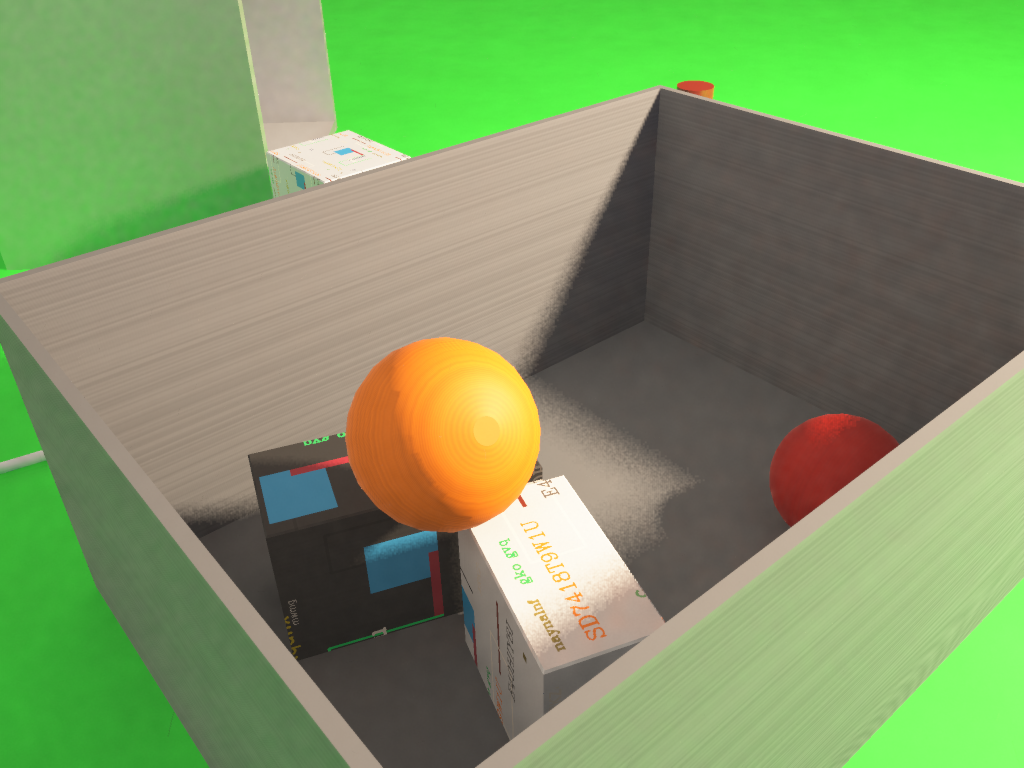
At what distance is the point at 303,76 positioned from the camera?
3.289ft

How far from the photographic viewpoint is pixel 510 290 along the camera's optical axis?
0.552 meters

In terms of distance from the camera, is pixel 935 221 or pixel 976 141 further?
pixel 976 141

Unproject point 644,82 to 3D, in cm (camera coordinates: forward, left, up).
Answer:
(117.4, -17.2, 39.2)

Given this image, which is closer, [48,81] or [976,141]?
[48,81]

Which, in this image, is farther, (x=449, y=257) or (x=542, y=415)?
(x=542, y=415)

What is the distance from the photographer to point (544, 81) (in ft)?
3.896

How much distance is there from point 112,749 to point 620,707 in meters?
0.272

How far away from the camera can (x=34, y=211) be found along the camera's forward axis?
72.6 cm

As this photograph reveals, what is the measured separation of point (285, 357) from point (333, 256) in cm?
5.8

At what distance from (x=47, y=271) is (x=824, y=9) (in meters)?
1.463

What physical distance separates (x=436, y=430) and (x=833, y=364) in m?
0.319

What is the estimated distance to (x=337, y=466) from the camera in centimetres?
40.2

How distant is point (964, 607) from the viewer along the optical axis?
0.387m

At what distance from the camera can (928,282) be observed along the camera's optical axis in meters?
0.475

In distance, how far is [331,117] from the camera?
1029mm

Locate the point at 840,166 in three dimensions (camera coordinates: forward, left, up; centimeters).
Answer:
(48.9, -17.8, 11.8)
